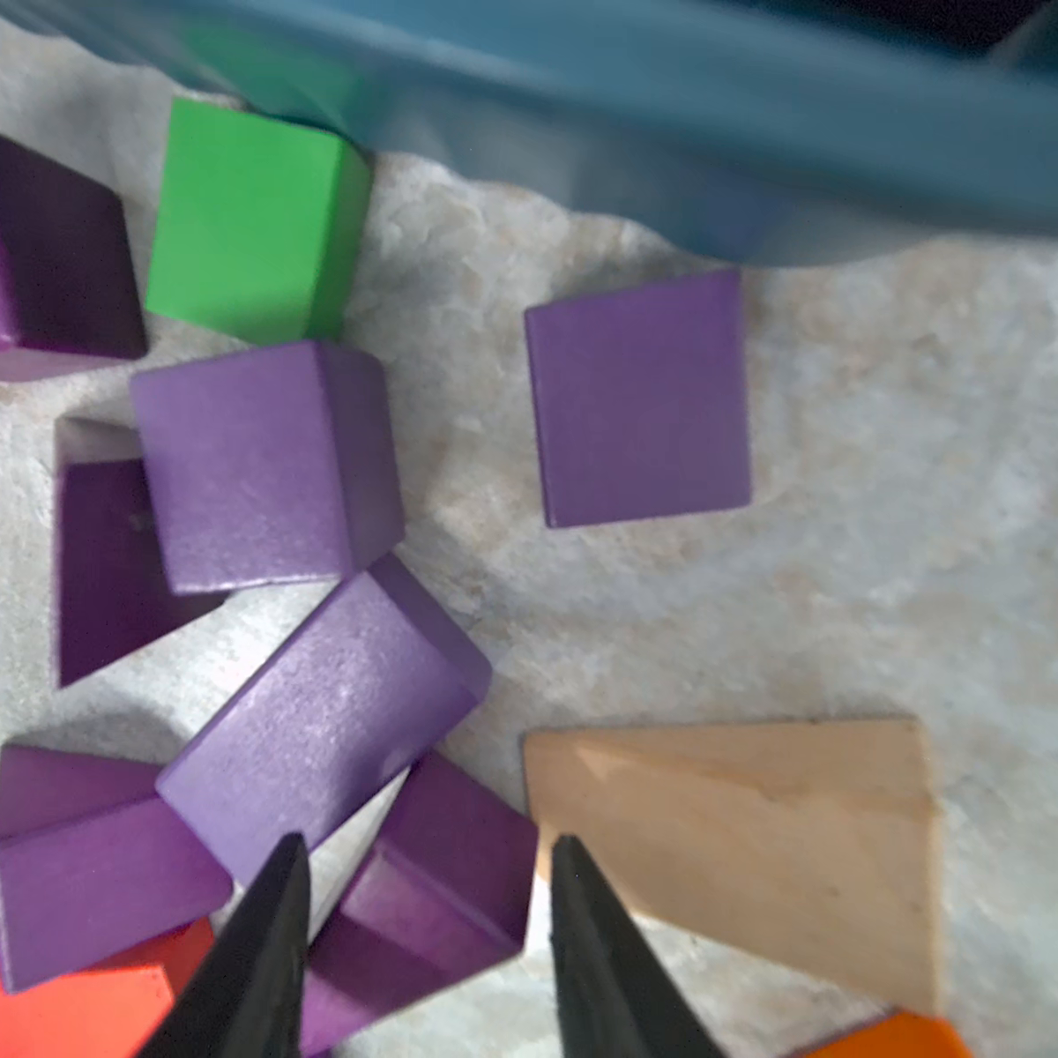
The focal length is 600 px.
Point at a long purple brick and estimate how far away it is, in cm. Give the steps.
Pixel: (378, 674)
Endpoints: (198, 834), (445, 612)
Size in pixels = √((445 − 198)² + (834 − 612)²) = 332 px
Physical size ≈ 5.5 cm
Depth = focal length × physical size / size in pixels = 600 × 5.5 / 332 = 9.9 cm
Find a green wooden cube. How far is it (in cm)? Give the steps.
Pixel: (266, 185)
Endpoints: (159, 209), (356, 250)
Size in pixels = √((356 − 159)² + (250 − 209)²) = 201 px
Physical size ≈ 3.0 cm
Depth = focal length × physical size / size in pixels = 600 × 3.0 / 201 = 9.0 cm
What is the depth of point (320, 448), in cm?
8.0
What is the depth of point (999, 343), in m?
0.082
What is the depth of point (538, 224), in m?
0.090
